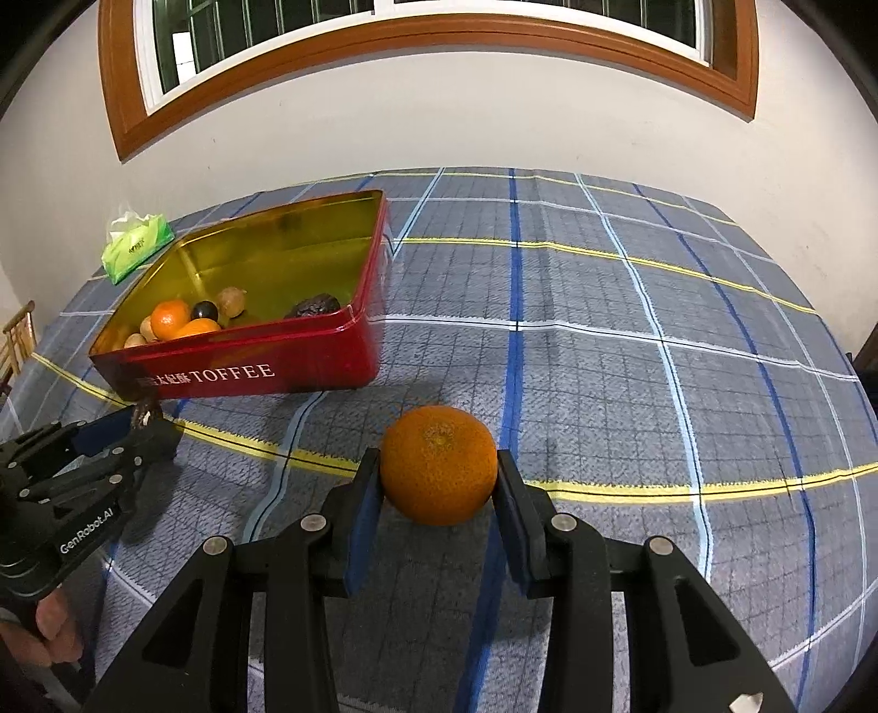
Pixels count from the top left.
Operator: For the dark round fruit at pixel 206,310 and the orange at pixel 437,454 to be equally far from the camera by moving only the dark round fruit at pixel 206,310, should the dark round fruit at pixel 206,310 go away from the camera or toward the camera?
Robot: toward the camera
Operator: If the photo were flipped upside down, which of the orange at pixel 437,454 or the dark round fruit at pixel 206,310 would end up nearer the top edge?
Robot: the orange
Operator: In a photo editor, should I drag the orange at pixel 437,454 left or right to bring it horizontally closer to the dark round fruit at pixel 206,310?
Robot: left
Operator: In a depth image where larger numbers mean farther from the camera, which would have the smaller value, the orange at pixel 437,454 or the dark round fruit at pixel 206,310?
Robot: the orange
Operator: If the dark round fruit at pixel 206,310 started tipping sideways toward the orange at pixel 437,454, which side of the dark round fruit at pixel 206,310, right or left as the camera sees it, would need a brace?
Robot: right
